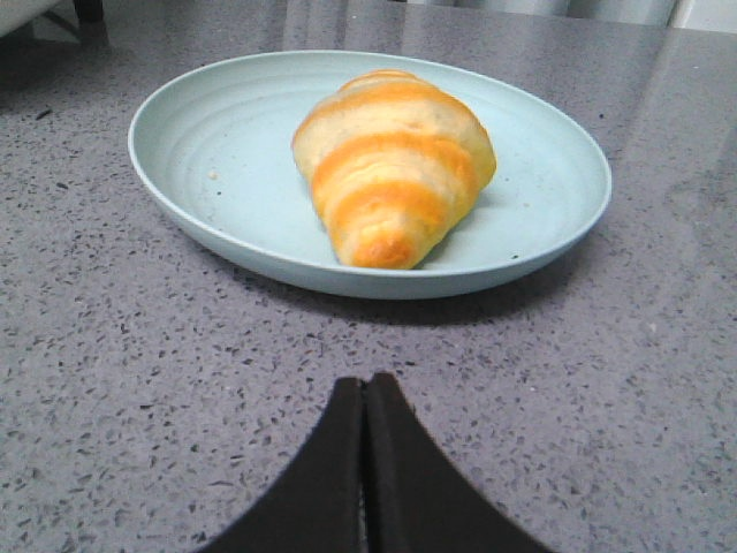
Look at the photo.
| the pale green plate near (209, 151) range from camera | 26.7 cm |
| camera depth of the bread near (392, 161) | 20.5 cm |
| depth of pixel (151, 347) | 17.7 cm |
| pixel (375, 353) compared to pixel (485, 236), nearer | pixel (375, 353) |
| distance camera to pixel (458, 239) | 23.4 cm |
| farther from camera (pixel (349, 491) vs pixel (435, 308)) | pixel (435, 308) |
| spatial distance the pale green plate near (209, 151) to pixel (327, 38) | 20.9 cm |
